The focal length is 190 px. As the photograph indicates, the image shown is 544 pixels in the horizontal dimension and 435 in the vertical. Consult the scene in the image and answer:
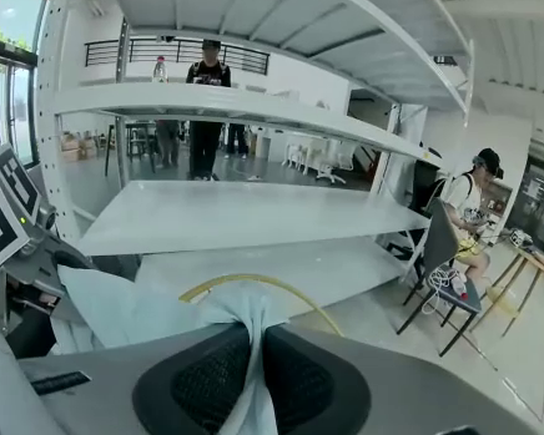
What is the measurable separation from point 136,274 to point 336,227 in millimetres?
1093

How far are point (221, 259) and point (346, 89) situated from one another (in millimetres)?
3630

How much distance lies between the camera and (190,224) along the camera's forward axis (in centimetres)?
53.8

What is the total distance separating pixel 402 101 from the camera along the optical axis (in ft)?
4.07

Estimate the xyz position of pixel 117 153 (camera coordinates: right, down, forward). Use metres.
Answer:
(-0.751, -0.322, 0.736)

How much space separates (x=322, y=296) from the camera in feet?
3.32

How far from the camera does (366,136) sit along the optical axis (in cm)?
56.9

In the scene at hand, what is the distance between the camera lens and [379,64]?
766mm

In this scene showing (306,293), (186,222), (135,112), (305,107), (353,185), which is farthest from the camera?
(353,185)

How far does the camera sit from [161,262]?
3.364ft

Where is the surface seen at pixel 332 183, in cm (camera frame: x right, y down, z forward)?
(107.1, -59.7, 325.4)

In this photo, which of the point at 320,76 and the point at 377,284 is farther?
the point at 320,76

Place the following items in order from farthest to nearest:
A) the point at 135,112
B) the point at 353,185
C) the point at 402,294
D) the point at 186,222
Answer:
the point at 353,185
the point at 402,294
the point at 135,112
the point at 186,222

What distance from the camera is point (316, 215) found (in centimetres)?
82.0

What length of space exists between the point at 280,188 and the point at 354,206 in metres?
0.46

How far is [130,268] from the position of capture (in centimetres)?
97.8

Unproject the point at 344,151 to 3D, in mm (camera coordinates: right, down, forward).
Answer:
(1272, -1149, 3103)

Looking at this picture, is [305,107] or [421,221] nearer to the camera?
[305,107]

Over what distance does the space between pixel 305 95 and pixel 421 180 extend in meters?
3.62

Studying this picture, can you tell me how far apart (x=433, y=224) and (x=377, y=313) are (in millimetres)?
674

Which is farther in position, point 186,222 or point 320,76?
point 320,76

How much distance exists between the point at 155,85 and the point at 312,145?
11.106ft

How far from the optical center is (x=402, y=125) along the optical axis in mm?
1362
